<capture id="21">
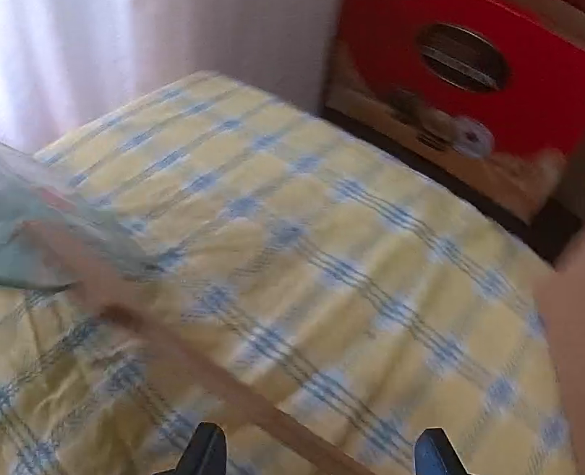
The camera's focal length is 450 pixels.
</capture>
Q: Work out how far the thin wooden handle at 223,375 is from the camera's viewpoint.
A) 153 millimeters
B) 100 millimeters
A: A
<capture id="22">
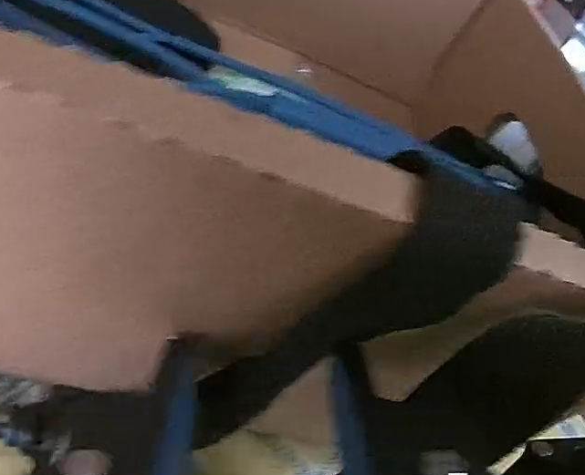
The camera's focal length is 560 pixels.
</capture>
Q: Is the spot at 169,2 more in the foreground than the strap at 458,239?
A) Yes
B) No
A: B
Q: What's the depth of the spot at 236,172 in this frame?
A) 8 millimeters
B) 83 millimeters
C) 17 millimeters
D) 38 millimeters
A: B
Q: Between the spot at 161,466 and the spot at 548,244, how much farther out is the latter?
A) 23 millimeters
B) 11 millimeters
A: A
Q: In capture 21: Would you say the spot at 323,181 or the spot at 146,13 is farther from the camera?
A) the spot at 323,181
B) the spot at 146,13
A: B
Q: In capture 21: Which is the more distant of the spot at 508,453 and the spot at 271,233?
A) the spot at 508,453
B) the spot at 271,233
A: B
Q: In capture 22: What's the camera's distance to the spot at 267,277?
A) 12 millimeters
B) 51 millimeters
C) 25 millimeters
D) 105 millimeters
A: D
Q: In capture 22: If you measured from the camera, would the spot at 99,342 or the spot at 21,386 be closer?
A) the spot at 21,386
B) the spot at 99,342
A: B
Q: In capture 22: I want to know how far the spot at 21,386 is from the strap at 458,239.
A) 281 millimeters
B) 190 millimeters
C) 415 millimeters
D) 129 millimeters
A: D
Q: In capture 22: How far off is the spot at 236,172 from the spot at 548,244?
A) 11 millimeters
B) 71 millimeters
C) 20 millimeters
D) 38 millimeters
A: B
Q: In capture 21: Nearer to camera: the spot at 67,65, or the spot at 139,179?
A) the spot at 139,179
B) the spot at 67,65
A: A
